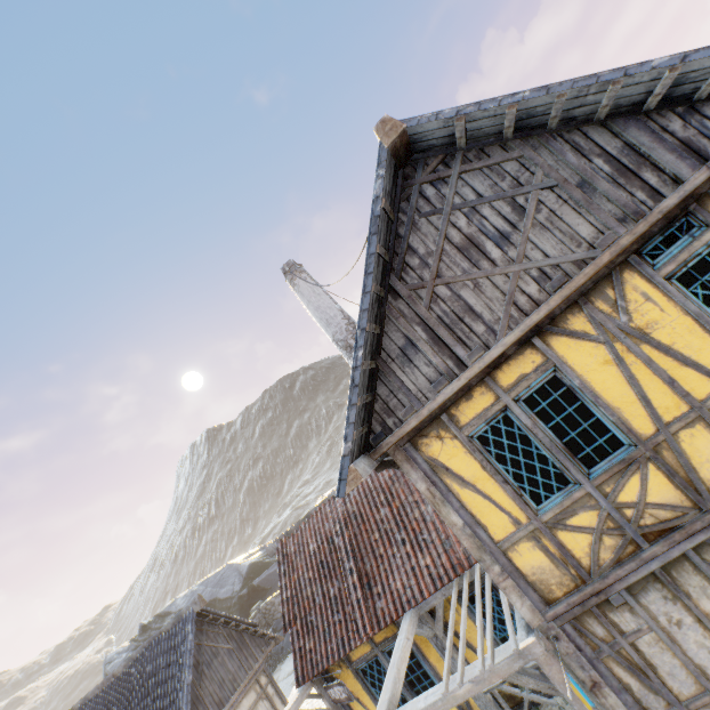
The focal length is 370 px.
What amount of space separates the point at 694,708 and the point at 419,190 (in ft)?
23.3

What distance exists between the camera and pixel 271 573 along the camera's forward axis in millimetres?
27271

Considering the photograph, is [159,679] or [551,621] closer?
[551,621]

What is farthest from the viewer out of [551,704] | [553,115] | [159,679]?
[159,679]

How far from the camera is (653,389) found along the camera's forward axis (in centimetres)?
435

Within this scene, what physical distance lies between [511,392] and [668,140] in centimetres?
331

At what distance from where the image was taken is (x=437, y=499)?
5182 mm

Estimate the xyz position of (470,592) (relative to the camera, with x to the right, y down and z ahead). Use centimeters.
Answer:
(254, 518, 795)

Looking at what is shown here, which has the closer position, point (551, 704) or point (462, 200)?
point (462, 200)

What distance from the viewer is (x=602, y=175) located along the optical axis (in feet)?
14.1

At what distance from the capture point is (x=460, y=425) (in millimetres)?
5067

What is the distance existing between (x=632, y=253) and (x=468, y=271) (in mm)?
1908

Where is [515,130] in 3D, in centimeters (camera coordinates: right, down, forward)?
(200, -278, 452)

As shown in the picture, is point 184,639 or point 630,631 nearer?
point 630,631

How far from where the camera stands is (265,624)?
24004mm

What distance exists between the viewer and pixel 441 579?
25.6 ft

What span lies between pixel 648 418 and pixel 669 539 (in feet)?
4.63

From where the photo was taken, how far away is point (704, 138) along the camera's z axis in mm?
3995

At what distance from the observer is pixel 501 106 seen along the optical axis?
13.4ft

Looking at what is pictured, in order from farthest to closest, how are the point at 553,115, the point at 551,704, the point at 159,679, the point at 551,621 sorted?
the point at 159,679, the point at 551,704, the point at 551,621, the point at 553,115

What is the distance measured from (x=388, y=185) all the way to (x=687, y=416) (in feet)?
14.8

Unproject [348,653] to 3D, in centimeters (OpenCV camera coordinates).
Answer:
(-13, 690, 845)

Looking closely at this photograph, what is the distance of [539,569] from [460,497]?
1.28 meters
